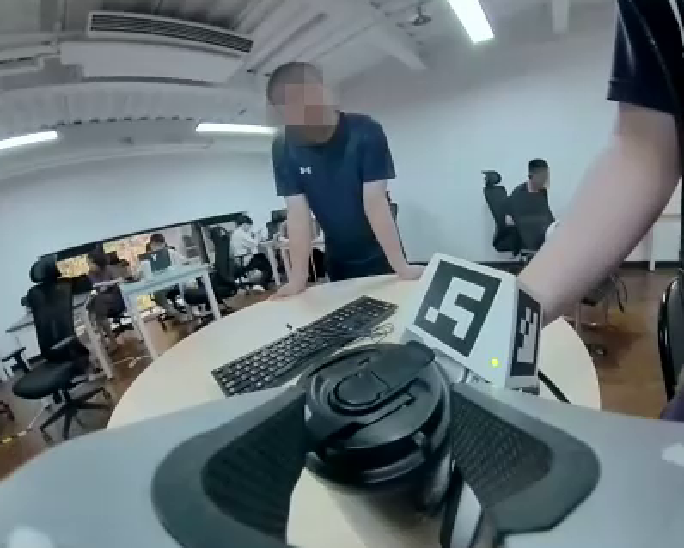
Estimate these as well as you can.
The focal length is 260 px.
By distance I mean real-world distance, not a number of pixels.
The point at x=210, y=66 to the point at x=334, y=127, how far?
2.28 meters
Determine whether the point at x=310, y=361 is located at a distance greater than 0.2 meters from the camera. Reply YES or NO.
YES
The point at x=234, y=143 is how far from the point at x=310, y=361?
4.36 meters
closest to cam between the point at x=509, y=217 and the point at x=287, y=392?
The point at x=287, y=392
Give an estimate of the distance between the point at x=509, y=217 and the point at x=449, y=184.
0.87 meters
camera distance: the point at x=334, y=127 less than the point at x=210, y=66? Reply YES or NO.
YES
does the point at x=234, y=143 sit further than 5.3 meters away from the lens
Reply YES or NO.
NO
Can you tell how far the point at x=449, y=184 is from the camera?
2.84 meters
